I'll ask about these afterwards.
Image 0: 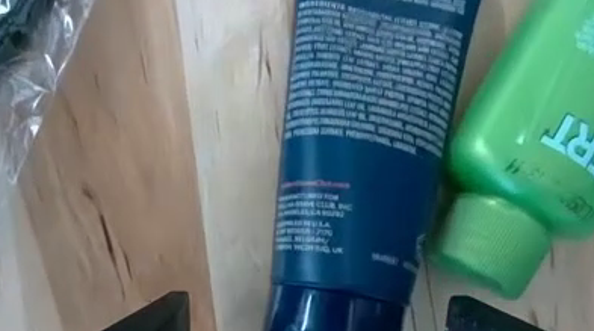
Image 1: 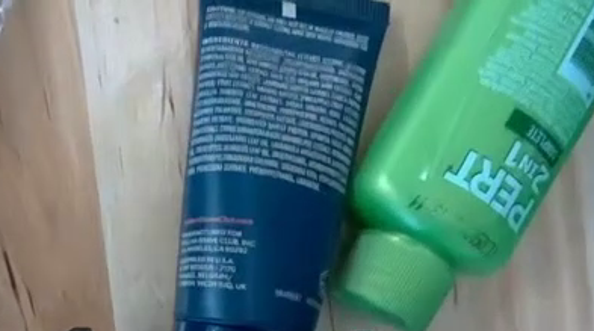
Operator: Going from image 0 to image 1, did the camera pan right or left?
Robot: right
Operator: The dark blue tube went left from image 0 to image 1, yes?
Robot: yes
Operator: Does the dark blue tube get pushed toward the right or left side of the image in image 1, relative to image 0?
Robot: left
